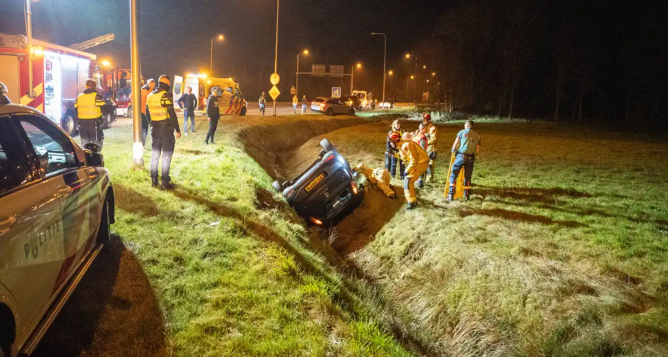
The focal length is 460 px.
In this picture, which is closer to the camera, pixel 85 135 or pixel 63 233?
pixel 63 233

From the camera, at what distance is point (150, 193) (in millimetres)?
7766

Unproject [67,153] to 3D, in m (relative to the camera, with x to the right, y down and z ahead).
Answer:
(-2.48, -0.23, 4.29)

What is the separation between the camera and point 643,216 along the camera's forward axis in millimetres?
8414

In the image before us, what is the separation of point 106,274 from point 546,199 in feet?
28.4

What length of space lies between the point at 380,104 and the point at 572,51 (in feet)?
95.7

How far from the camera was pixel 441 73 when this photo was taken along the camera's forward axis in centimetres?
4475

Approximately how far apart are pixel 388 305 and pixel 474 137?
4.59 meters

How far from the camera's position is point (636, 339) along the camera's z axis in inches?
178

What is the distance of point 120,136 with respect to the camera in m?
15.4

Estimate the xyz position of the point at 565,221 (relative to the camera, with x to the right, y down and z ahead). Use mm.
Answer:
(4045, 748, 8078)

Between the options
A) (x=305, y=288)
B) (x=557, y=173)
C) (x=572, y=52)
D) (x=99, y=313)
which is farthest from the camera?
(x=572, y=52)

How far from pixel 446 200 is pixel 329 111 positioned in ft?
92.0

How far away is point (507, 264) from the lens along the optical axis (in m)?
6.40

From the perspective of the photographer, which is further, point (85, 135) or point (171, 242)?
point (85, 135)

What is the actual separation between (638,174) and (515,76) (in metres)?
30.4

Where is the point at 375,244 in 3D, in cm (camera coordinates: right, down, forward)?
(77, 124, 867)

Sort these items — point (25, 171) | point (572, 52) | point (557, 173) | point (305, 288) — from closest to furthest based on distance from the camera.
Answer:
point (25, 171) → point (305, 288) → point (557, 173) → point (572, 52)

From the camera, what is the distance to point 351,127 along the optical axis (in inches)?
1132

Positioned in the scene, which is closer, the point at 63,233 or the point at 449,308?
the point at 63,233

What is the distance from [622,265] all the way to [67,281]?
6.37m

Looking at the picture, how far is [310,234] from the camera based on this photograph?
838cm

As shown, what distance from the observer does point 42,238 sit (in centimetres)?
292
